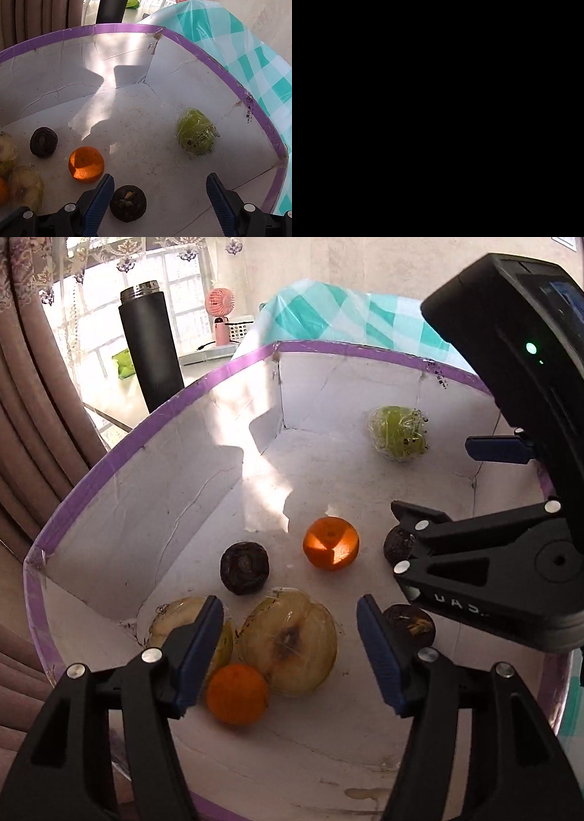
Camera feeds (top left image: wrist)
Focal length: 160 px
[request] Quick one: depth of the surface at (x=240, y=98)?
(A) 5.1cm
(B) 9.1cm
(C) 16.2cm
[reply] (C) 16.2cm
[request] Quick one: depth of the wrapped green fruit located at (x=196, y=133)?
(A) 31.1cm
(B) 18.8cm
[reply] (B) 18.8cm
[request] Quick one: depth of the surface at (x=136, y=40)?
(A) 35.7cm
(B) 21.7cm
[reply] (B) 21.7cm
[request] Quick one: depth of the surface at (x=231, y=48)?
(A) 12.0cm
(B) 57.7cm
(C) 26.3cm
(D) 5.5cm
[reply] (C) 26.3cm
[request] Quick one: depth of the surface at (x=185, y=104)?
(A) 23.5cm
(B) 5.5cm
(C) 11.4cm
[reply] (A) 23.5cm
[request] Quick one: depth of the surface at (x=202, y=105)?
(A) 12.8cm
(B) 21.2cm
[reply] (B) 21.2cm
